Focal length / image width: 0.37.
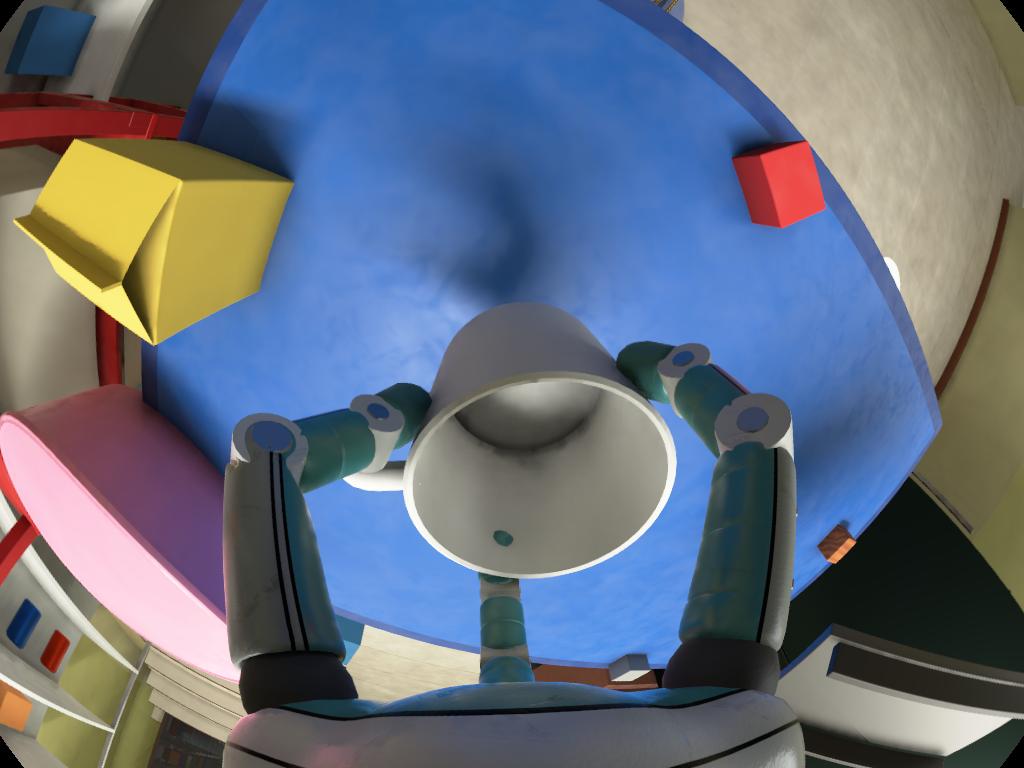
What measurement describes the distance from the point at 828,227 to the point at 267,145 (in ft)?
1.651

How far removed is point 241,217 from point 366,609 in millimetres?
535

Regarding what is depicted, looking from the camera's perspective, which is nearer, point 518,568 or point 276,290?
point 518,568

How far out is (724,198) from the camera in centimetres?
24.4

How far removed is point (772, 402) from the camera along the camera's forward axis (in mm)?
67

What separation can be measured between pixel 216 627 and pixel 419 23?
570 mm

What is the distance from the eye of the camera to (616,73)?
0.201m

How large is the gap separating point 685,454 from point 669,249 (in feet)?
0.684

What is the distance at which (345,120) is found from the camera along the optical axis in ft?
0.681

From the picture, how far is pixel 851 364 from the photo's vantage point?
0.319 m

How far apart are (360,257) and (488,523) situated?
213 millimetres

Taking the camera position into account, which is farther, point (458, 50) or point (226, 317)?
point (226, 317)

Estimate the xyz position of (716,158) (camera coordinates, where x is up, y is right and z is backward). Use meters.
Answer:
(0.179, 0.163, -0.229)

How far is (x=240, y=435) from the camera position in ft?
0.206

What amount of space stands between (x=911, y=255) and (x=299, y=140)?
217.7 centimetres

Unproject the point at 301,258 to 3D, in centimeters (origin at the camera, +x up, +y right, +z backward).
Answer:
(9.9, -16.6, -25.2)

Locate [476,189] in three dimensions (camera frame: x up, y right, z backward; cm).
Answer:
(13.8, -2.5, -24.0)

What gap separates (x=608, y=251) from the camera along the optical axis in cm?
26.4

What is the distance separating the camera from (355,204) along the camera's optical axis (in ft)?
0.781

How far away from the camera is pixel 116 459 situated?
208 millimetres

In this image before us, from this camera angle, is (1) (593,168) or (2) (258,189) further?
(1) (593,168)

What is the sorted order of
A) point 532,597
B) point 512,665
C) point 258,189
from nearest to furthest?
point 512,665 → point 258,189 → point 532,597

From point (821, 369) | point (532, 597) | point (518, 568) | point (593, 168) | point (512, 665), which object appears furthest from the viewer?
point (532, 597)
